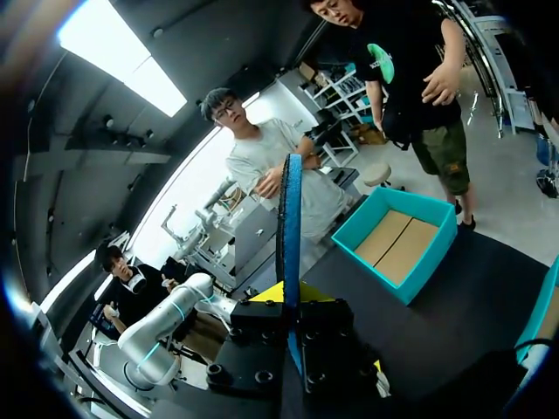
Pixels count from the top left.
Estimate the true distance between the spot at x=170, y=227 and the spot at x=266, y=240. Round it.
408 cm.
Measure the straight-line distance from the spot at x=280, y=74 to the spot at x=226, y=300. Round it.
523 cm.
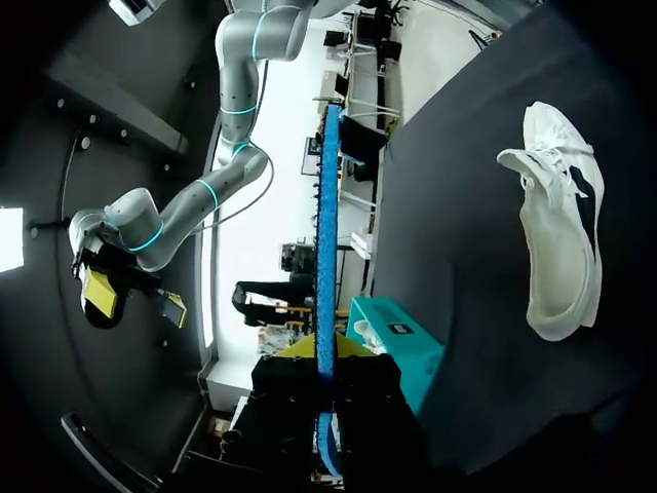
Estimate the true distance between the spot at x=250, y=318 and the spot at x=299, y=107. Round it.
331 cm.
Measure the straight-line distance from the spot at x=206, y=168 to the spot at x=239, y=331. Round it.
267 cm.
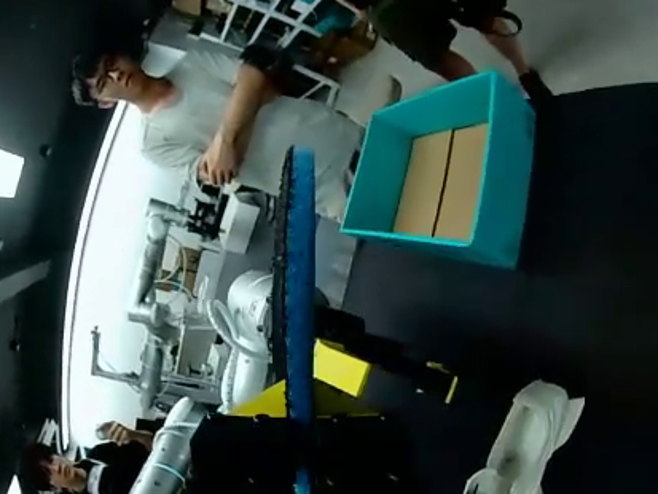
Estimate the true distance between the spot at x=77, y=21 and the insole at x=298, y=265. Round it.
482 cm.
Measure the straight-line distance from the spot at x=113, y=352 to the spot at x=75, y=276. Round it.
125 cm.
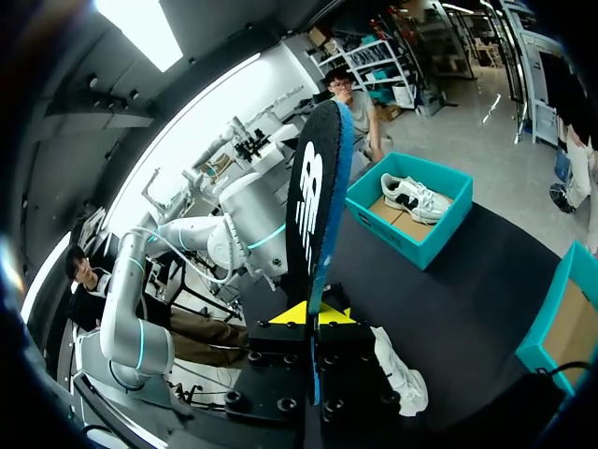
Estimate the true distance between the spot at x=249, y=117 and the shoe at x=396, y=375. Round it.
475 cm.
Measure the straight-line distance from the spot at x=299, y=114 to the spot at x=284, y=75. Round it.
126 cm.
